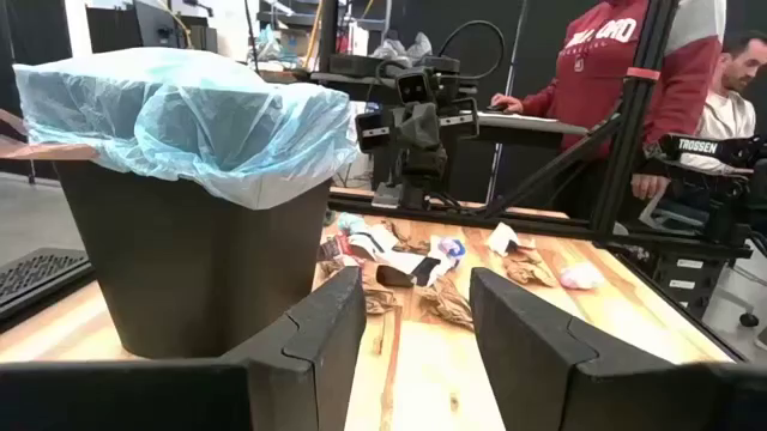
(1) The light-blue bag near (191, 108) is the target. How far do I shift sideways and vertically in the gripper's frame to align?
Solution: Left: 12.6 cm, up: 4.0 cm.
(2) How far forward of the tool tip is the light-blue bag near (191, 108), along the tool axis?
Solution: 14.0 cm.
